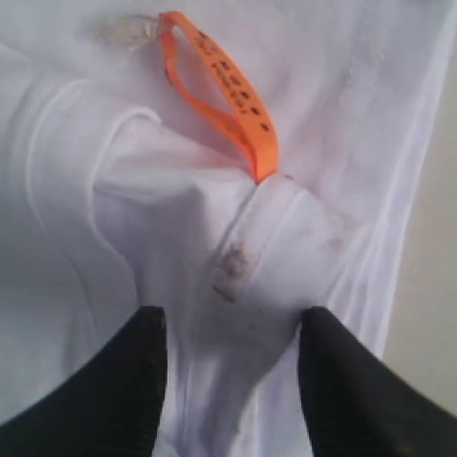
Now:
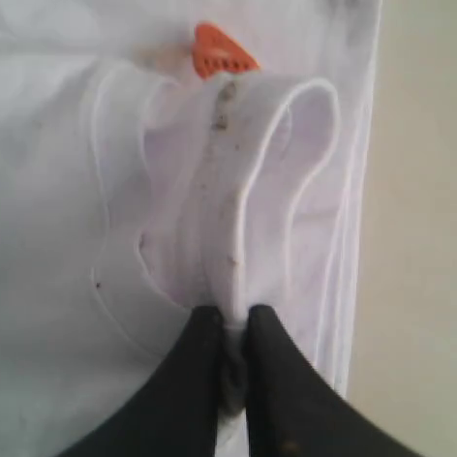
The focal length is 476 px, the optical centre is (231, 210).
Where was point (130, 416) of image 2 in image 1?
on the gripper
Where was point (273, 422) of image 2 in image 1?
on the gripper
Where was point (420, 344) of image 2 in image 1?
[449, 179]
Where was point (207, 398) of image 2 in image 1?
on the gripper
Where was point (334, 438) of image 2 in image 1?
on the gripper
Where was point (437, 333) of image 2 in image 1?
out of view
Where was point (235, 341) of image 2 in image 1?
on the gripper
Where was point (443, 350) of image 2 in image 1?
out of view
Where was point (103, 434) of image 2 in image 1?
on the gripper
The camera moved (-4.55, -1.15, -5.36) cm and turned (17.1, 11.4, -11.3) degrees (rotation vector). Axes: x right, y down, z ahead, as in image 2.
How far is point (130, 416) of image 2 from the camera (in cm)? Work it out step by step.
Same point in image 1: it moves with the camera, so can't triangulate
Estimated depth ≈ 7.1 cm
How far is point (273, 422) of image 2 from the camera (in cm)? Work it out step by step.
Same point in image 1: it moves with the camera, so can't triangulate
Estimated depth ≈ 7.0 cm
